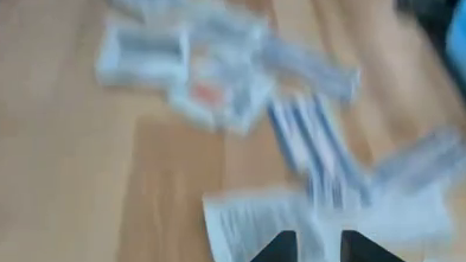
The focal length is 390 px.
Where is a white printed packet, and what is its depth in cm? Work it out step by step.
Location: (145, 55)
Endpoints: (101, 52), (187, 58)
Span in pixels = sqrt((187 - 101)^2 + (58 - 52)^2) = 86 px
Actual span: about 5.1 cm
Distance = focal length * actual span / span in pixels = 390 * 5.1 / 86 = 23.1 cm
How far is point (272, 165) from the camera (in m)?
0.214
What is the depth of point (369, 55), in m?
0.314
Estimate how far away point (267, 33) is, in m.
0.292
